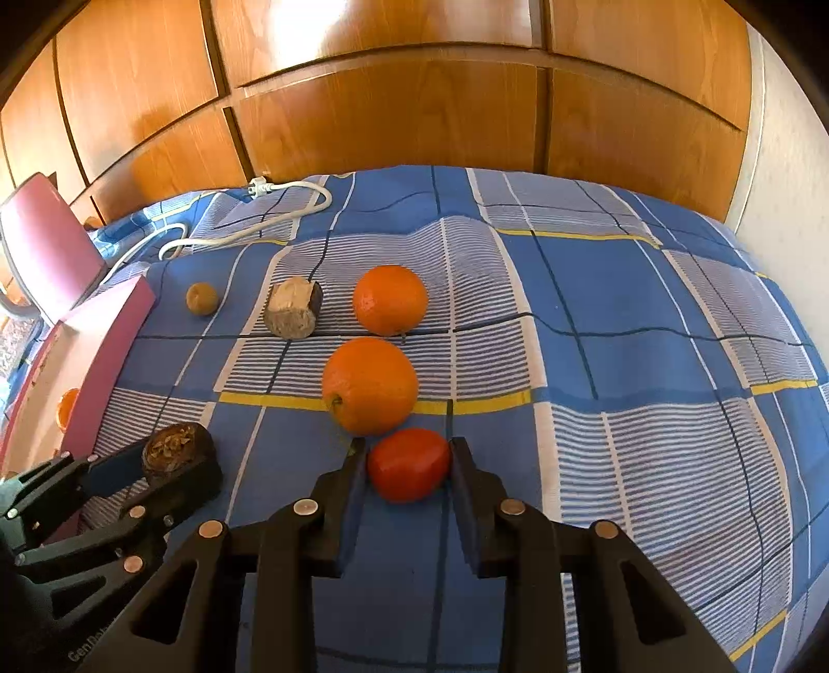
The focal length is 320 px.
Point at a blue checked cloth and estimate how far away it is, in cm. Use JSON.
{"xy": [617, 361], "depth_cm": 14.5}
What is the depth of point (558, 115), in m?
0.263
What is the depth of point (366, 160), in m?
0.339
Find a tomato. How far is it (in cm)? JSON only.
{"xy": [407, 464], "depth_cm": 10.6}
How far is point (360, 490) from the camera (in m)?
0.096
